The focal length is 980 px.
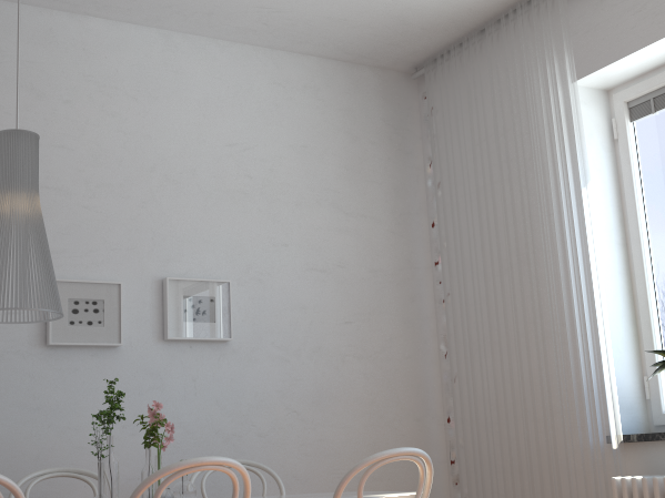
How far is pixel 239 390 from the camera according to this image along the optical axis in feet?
14.5

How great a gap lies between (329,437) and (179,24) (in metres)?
2.05

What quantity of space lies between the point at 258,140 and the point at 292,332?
3.08ft

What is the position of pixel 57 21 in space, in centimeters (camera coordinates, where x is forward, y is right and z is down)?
(433, -122, -101)

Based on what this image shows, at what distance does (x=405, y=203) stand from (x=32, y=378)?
2110 millimetres

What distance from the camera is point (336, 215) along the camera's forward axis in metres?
4.88

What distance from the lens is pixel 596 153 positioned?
4.31m

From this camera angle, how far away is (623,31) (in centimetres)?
407

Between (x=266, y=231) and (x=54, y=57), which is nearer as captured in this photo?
(x=54, y=57)

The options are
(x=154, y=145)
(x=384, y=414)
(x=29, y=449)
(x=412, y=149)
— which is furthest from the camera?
(x=412, y=149)

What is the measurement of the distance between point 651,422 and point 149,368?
2.12 meters

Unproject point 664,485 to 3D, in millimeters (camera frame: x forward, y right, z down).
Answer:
(3487, 1164, 829)

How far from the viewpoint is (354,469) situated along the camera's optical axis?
9.34 ft

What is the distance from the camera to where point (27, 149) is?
3.06m

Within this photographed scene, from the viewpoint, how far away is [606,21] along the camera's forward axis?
164 inches

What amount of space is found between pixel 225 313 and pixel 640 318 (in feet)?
5.87

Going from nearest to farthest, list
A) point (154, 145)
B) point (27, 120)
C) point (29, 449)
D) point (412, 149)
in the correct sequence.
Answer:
point (29, 449) → point (27, 120) → point (154, 145) → point (412, 149)

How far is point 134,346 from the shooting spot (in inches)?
165

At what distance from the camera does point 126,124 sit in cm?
440

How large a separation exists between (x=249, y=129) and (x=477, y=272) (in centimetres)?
128

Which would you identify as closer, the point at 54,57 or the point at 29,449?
the point at 29,449

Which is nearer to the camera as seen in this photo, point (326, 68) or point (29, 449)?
point (29, 449)

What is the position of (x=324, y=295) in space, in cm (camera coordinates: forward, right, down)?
(474, -4, 22)
